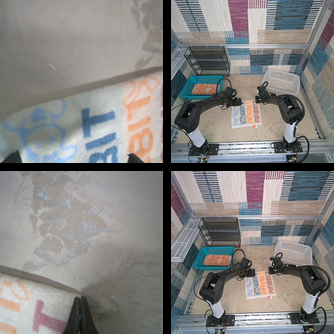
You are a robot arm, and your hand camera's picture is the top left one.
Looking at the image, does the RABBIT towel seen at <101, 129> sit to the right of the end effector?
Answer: Yes.
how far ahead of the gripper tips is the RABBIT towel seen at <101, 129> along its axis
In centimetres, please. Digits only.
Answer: 4.5
